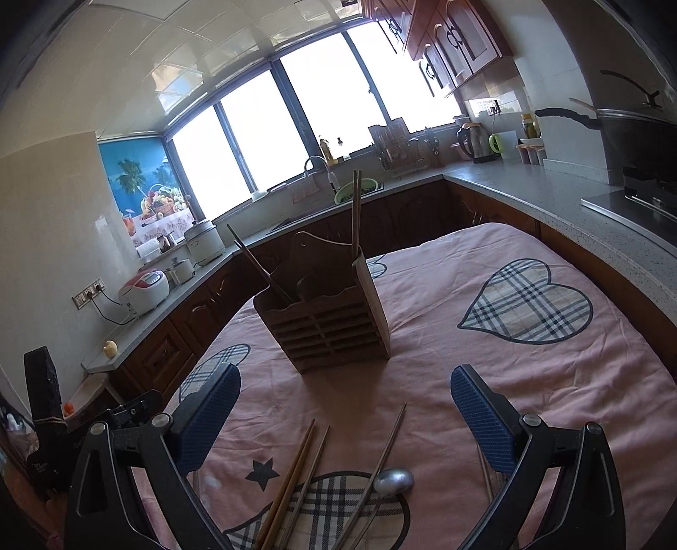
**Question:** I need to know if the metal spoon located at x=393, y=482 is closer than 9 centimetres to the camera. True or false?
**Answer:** False

